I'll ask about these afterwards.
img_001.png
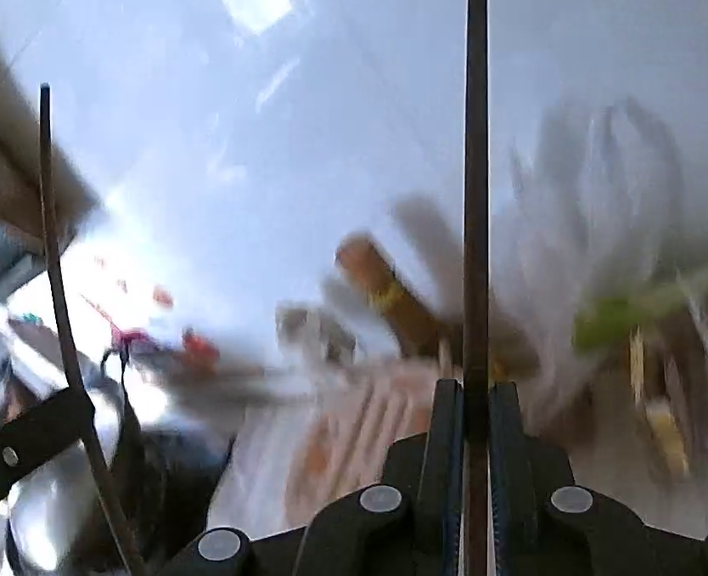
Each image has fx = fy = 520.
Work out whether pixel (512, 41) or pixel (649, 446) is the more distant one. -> Pixel (649, 446) is farther.
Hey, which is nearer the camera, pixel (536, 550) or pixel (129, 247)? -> Pixel (536, 550), by the look of it.
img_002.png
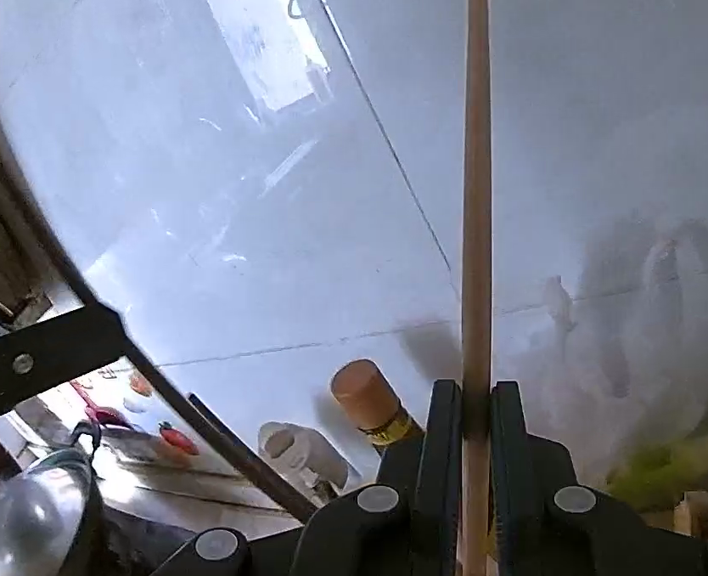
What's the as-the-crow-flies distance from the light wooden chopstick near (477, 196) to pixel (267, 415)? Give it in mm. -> About 401 mm apart.
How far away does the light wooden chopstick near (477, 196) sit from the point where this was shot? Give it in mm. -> Around 114 mm.
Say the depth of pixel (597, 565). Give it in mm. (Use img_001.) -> The camera is 58 mm from pixel (597, 565).
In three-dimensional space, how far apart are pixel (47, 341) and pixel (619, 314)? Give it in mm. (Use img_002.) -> Straight line: 266 mm.
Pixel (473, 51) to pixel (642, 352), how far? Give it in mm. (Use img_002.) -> I'd say 220 mm.
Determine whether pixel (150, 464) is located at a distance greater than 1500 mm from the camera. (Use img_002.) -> no
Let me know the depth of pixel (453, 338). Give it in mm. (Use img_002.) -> Approximately 324 mm.
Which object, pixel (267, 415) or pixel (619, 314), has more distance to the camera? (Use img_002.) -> I think pixel (267, 415).
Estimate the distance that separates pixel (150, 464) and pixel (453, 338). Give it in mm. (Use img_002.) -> Looks like 587 mm.
